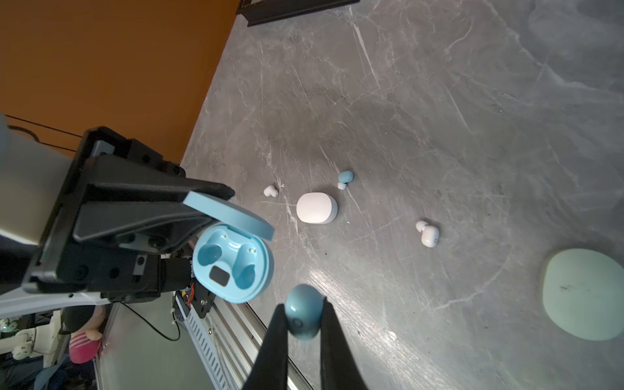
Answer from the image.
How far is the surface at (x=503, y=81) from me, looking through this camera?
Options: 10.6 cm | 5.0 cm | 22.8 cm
22.8 cm
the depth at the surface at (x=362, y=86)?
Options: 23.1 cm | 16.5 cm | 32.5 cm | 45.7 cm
32.5 cm
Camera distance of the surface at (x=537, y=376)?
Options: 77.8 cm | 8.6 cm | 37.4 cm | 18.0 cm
18.0 cm
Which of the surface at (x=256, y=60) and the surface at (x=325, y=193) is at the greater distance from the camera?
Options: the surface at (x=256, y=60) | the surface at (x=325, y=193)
the surface at (x=256, y=60)
